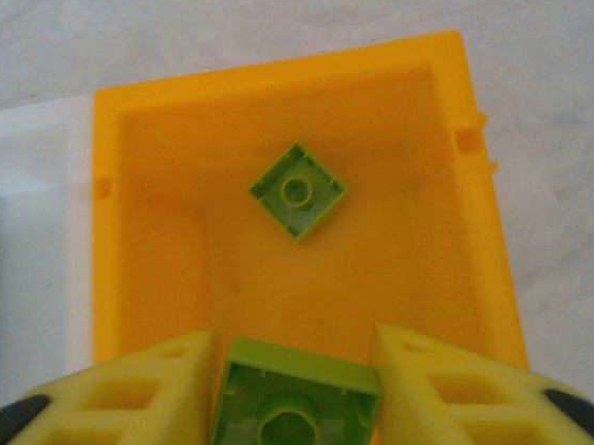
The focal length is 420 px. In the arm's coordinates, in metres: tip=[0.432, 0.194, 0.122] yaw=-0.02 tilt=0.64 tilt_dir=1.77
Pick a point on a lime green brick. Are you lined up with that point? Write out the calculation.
Lime green brick: pixel (296, 403)
Going straight down, the gripper lands at: (292, 349)
Offset right in the image ≈ 0.002 m
Offset up in the image ≈ -0.008 m
Image right, in the arm's axes = (cos(yaw), sin(yaw)) = (cos(-0.02), sin(-0.02)) = (1.000, -0.020)
Image up, in the arm's axes = (-sin(yaw), cos(yaw)) = (0.020, 1.000)
Move = offset right * image right + offset up * image up = 0.002 * (1.000, -0.020) + (-0.008) * (0.020, 1.000) = (0.002, -0.008) m
New position = tip + move = (0.432, 0.194) + (0.002, -0.008) = (0.434, 0.186) m
Length of the move = sqrt(0.002^2 + (-0.008)^2) = 0.008 m
Lined up (within 0.02 m)? 0.008 < 0.02, so yes
